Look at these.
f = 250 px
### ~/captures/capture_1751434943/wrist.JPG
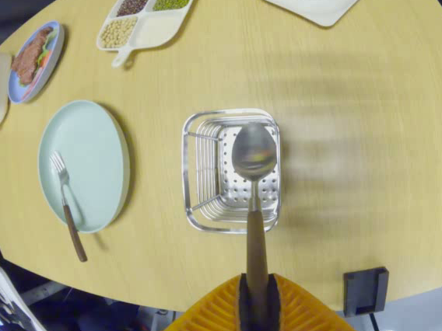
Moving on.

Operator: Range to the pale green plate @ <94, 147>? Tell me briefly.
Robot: Roughly 334mm from the viewpoint.
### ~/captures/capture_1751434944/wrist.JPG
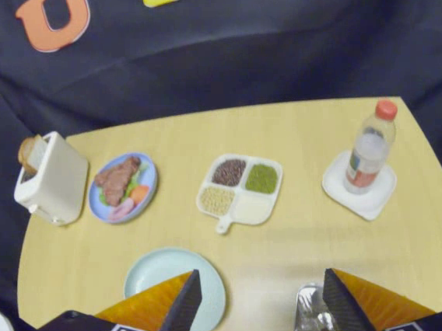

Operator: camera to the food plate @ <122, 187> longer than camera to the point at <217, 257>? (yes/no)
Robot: yes
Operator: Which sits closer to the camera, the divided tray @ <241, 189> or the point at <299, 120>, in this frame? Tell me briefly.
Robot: The divided tray @ <241, 189>, by the look of it.
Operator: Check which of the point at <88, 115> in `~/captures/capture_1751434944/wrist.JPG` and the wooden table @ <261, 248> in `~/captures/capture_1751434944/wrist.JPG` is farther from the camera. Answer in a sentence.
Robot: The point at <88, 115> in `~/captures/capture_1751434944/wrist.JPG` is further away.
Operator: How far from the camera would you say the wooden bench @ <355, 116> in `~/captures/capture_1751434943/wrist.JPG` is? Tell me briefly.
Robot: 243mm or so.
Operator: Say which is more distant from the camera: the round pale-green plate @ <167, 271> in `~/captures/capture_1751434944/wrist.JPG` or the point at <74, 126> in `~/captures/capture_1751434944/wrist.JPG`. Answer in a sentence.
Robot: The point at <74, 126> in `~/captures/capture_1751434944/wrist.JPG` is deeper.
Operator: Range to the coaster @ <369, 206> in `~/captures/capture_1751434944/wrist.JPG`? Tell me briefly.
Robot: 398mm.
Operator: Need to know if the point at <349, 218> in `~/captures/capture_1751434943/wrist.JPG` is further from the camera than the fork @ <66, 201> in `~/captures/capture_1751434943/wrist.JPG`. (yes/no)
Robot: no
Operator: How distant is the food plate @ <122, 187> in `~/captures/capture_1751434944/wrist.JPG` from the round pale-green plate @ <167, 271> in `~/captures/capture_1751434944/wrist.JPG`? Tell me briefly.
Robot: About 258mm, straight-line.
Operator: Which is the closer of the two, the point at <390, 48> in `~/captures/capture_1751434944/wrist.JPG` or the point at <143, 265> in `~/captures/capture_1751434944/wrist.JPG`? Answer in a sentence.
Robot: Pretty sure it's the point at <143, 265> in `~/captures/capture_1751434944/wrist.JPG`.
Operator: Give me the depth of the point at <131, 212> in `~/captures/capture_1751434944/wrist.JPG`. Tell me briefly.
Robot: Approximately 514mm.
